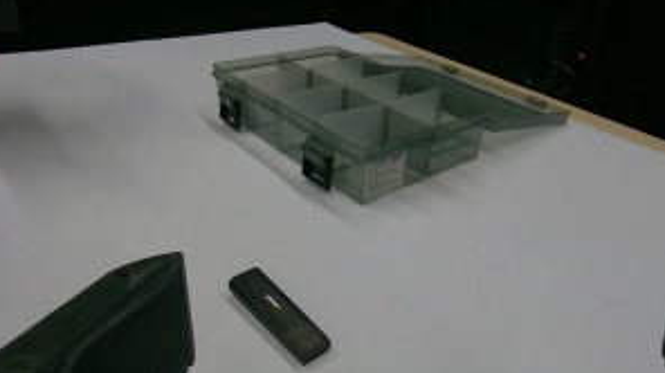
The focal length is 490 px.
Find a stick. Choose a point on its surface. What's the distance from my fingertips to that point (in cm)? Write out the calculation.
Where the fingertips would meet: at (424, 268), depth: about 11.2 cm
Stick: at (279, 315), depth: about 22.7 cm
Forward = object depth - fingertip depth = 22.7 - 11.2 = 11.5 cm
Right of the fingertips: about -5.8 cm
Down from the fingertips: about 2.9 cm
Distance = sqrt(forward^2 + right^2 + down^2) = sqrt(11.5^2 + (-5.8)^2 + 2.9^2) = 13.2 cm
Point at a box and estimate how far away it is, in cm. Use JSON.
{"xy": [360, 111], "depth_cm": 34.3}
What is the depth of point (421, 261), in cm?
28.2
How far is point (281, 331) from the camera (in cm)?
22.1
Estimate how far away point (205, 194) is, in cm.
32.0
